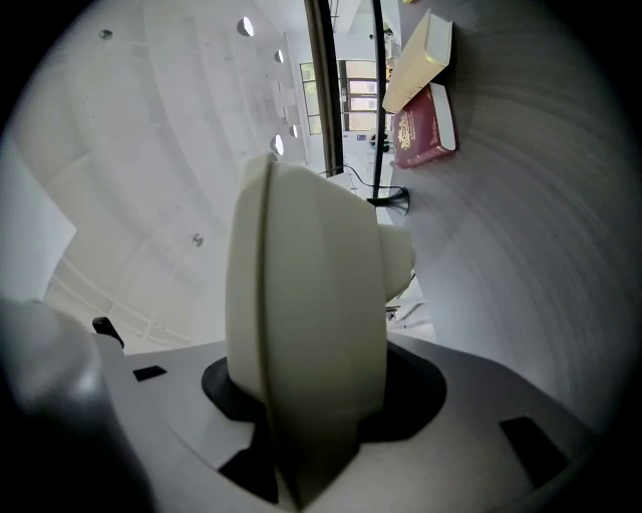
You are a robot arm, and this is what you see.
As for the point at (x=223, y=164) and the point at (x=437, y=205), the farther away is the point at (x=223, y=164).
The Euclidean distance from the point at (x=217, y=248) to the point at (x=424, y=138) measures 3812 millimeters.
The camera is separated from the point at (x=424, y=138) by 234 millimeters.
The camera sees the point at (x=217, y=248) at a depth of 3033 millimeters.
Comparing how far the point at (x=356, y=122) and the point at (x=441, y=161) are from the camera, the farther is the point at (x=356, y=122).
